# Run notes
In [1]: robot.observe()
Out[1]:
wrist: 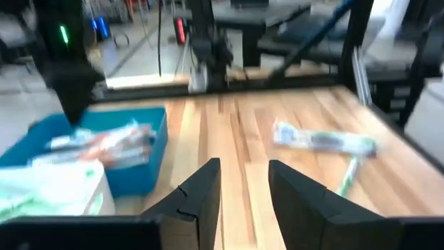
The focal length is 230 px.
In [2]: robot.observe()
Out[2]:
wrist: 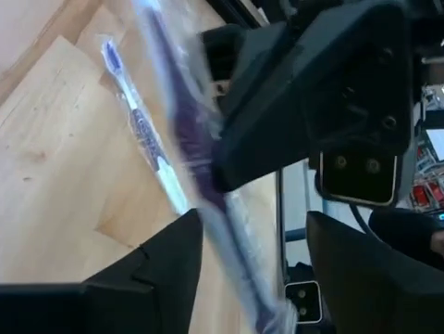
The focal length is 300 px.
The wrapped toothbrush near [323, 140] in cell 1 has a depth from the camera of 456 mm.
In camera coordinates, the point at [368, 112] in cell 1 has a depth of 535 mm.
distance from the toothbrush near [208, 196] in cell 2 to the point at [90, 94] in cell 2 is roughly 207 mm
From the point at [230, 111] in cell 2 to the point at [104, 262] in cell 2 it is 167 mm.
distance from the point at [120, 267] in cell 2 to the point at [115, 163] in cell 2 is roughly 196 mm
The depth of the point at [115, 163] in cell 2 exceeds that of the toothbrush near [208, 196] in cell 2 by 160 mm.
